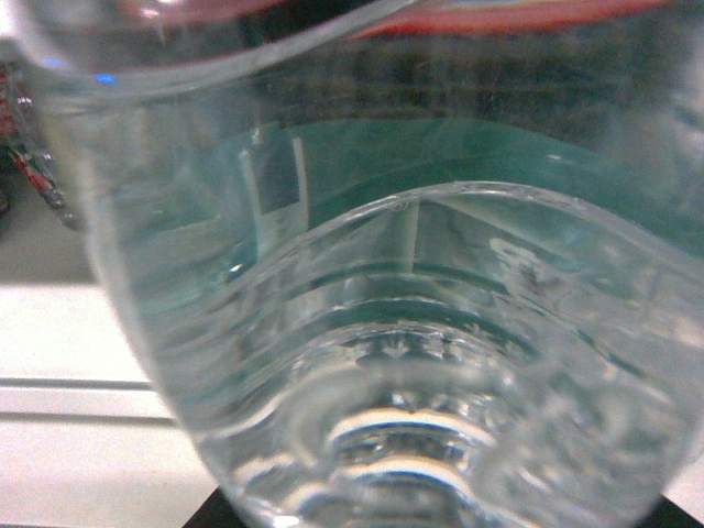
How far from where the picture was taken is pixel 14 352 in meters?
0.372

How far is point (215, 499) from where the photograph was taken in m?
0.078

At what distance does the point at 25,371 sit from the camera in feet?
1.170

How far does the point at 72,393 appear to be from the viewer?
13.68 inches
